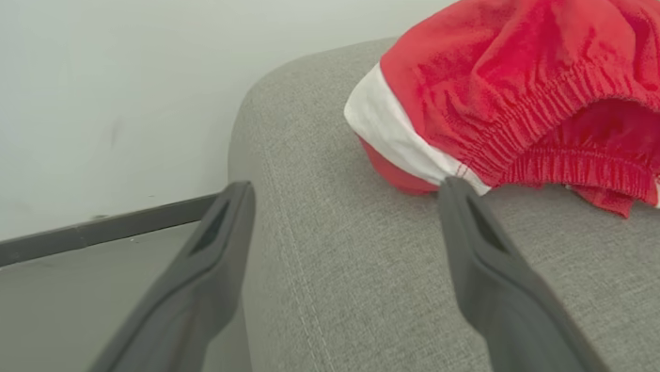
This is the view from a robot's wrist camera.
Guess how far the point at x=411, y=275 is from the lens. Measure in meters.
0.22

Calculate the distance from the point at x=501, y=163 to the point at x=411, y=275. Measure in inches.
3

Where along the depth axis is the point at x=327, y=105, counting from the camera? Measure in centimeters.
35

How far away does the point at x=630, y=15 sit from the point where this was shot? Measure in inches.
8

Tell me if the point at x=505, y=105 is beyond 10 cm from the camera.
yes

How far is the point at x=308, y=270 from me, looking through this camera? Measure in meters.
0.25

